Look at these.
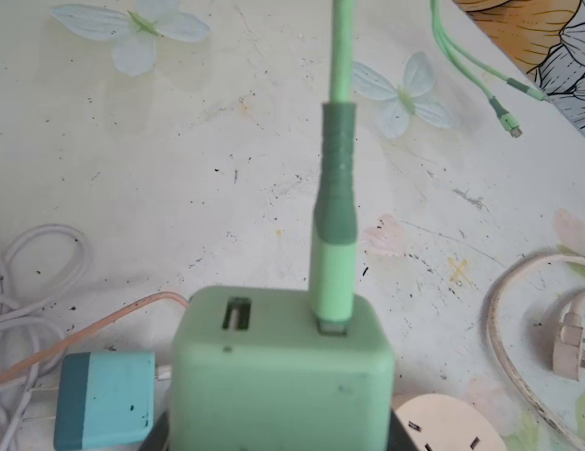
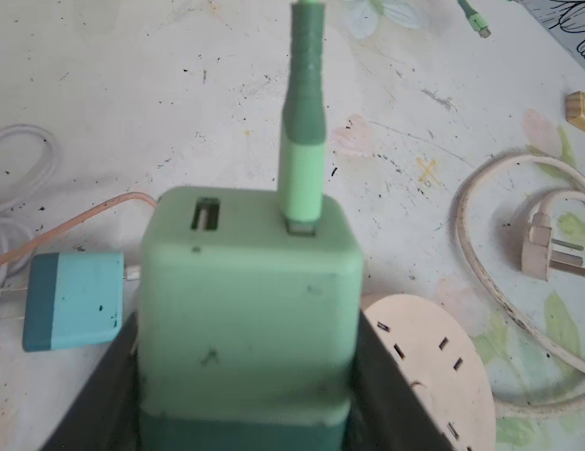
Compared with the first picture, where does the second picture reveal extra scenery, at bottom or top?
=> bottom
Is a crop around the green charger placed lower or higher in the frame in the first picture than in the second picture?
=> lower
